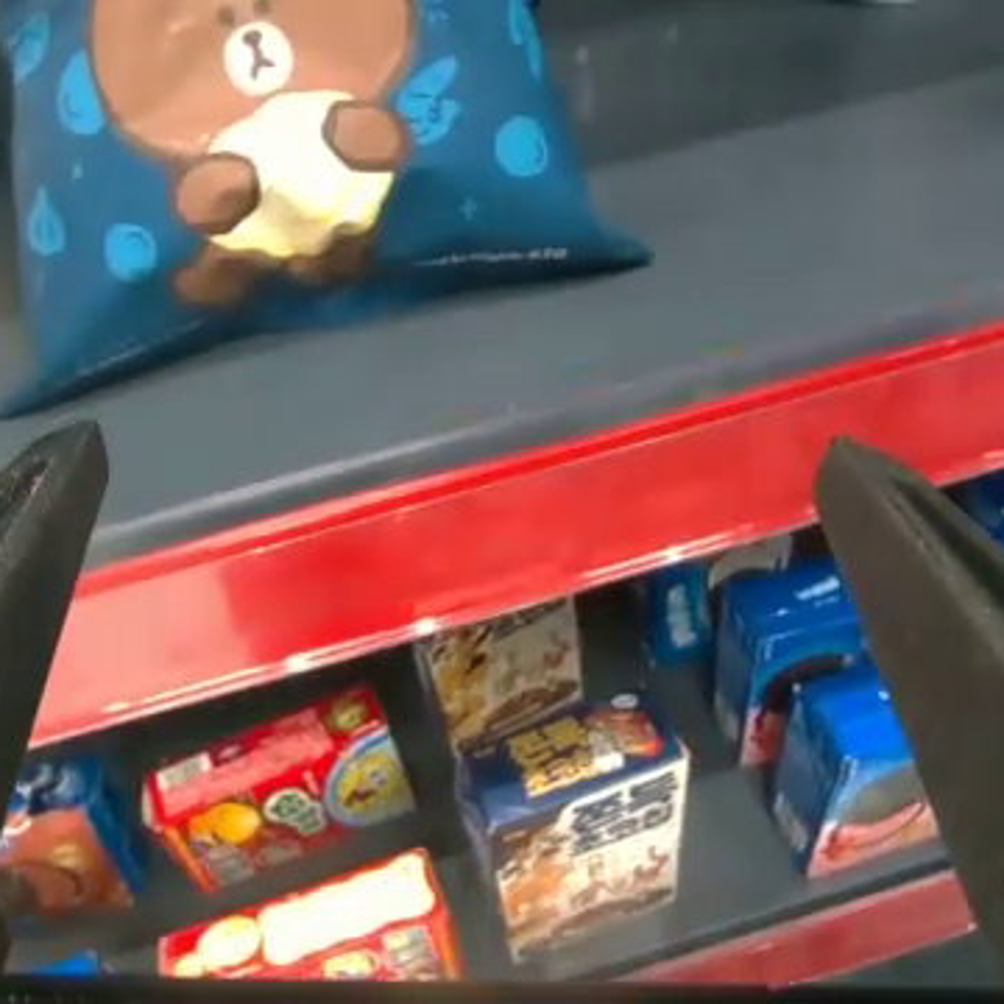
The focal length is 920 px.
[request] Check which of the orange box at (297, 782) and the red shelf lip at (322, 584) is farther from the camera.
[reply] the orange box
